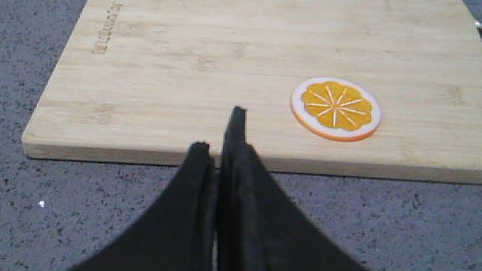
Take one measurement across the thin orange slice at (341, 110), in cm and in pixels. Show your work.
True size ≈ 5.8 cm
Edge pixels: (292, 94), (379, 123)
Size in pixels = √((379 - 292)² + (123 - 94)²) = 92 px
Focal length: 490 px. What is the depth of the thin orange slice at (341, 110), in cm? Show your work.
Depth = focal length × true size / size in pixels = 490 × 5.8 / 92 = 30.9 cm
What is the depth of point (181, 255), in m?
0.071
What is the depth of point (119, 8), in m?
0.406
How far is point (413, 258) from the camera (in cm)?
26.0
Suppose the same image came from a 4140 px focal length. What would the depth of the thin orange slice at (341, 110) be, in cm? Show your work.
Depth = focal length × true size / size in pixels = 4140 × 5.8 / 92 = 261.0 cm
